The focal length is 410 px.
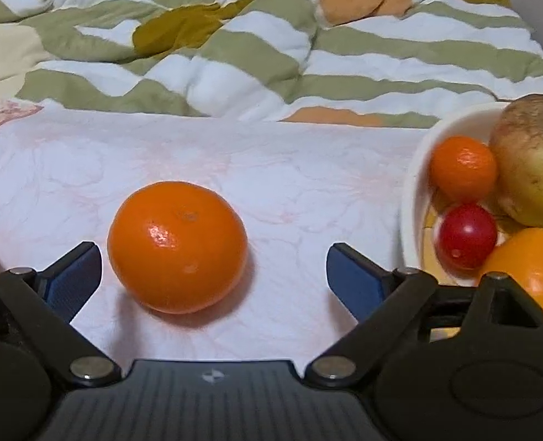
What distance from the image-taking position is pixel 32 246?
0.189 m

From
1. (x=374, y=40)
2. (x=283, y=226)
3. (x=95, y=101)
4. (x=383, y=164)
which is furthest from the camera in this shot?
(x=374, y=40)

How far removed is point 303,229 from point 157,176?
8.4 cm

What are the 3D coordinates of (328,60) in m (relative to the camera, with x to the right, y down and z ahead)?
(0.093, -0.243, 0.601)

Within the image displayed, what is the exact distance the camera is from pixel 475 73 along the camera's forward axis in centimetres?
58.3

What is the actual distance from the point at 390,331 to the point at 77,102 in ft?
1.749

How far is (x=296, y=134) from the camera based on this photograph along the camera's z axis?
0.848 feet

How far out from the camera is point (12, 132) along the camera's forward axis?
23.2 centimetres

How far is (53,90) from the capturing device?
1.645 ft

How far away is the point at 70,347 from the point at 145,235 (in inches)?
3.72

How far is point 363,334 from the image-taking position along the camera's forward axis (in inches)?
2.94

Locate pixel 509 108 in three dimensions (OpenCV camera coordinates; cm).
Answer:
(13.2, -5.4, 19.2)

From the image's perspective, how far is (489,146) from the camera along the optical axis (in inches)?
7.80

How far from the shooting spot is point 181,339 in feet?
0.568

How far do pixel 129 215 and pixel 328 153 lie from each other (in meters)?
0.127

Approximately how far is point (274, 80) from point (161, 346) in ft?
1.406

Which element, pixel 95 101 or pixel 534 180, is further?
pixel 95 101

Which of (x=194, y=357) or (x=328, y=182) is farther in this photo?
(x=328, y=182)

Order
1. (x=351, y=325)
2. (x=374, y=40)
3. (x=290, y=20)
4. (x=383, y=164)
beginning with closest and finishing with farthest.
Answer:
(x=351, y=325) → (x=383, y=164) → (x=290, y=20) → (x=374, y=40)

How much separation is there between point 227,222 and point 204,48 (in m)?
0.404

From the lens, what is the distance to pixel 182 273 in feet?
0.509

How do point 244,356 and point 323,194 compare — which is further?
point 323,194

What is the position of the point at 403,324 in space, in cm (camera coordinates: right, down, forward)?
(2.6, 2.1, 7.7)
